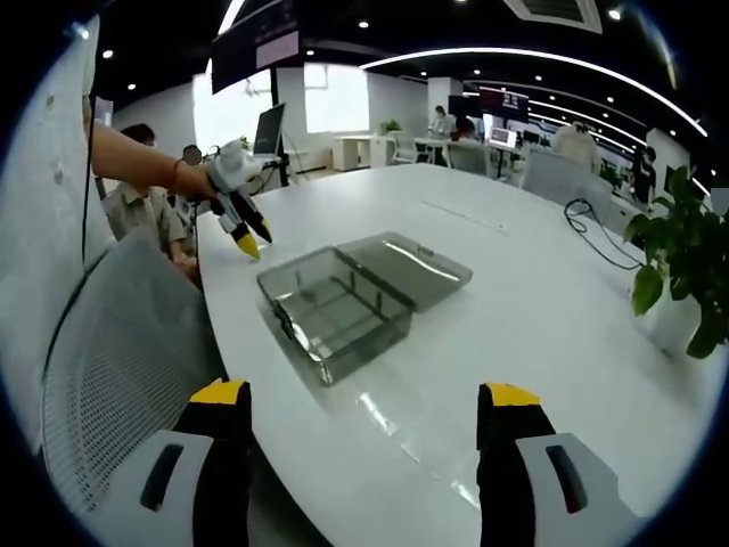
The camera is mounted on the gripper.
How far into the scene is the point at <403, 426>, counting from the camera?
0.173 meters.

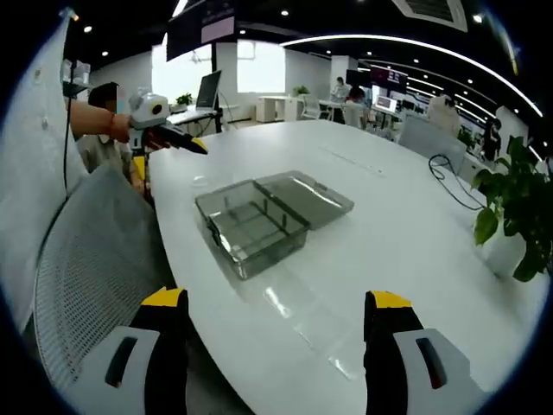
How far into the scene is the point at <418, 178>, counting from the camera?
0.503 meters.

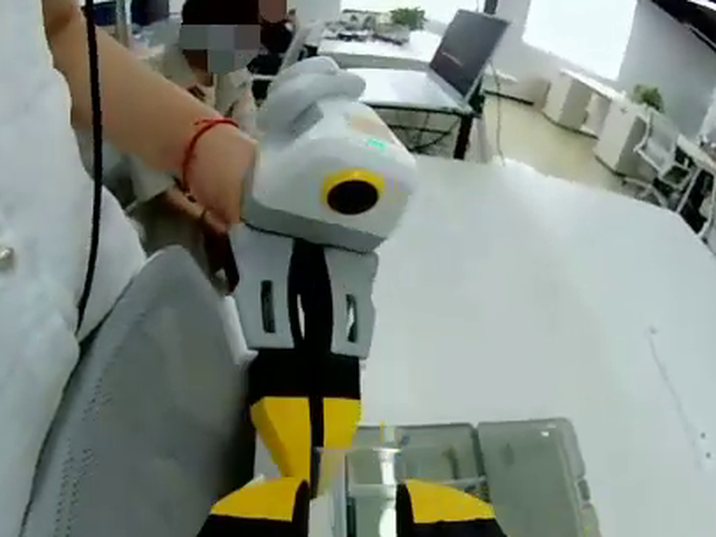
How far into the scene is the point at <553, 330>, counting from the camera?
0.445 meters.

